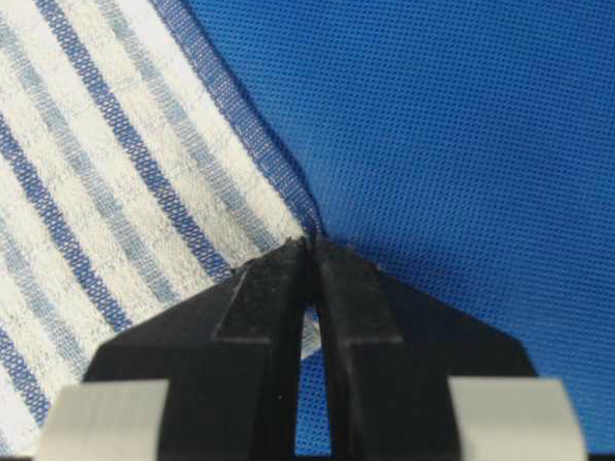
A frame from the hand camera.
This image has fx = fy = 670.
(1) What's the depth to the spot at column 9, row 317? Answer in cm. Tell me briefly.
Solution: Its depth is about 16.4 centimetres.
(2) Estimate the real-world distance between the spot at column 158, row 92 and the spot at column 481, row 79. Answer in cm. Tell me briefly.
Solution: Estimated: 7.8 centimetres.
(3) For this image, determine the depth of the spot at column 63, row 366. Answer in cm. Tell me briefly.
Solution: I'd say 16.3 centimetres.
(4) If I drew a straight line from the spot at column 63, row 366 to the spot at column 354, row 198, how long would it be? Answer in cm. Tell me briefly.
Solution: It's about 8.1 centimetres.
